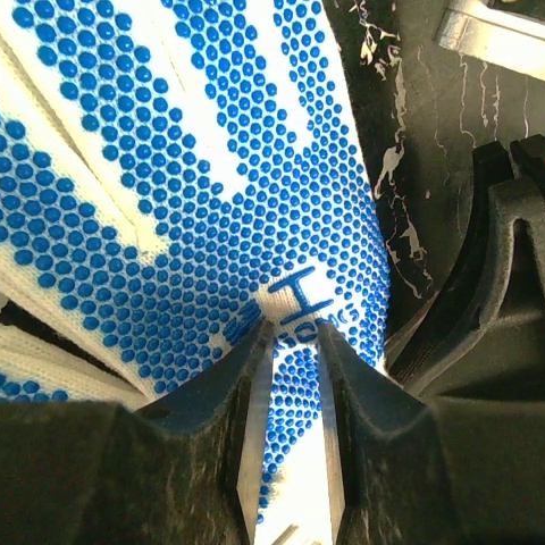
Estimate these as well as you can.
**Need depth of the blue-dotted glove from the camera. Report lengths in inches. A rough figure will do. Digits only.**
4

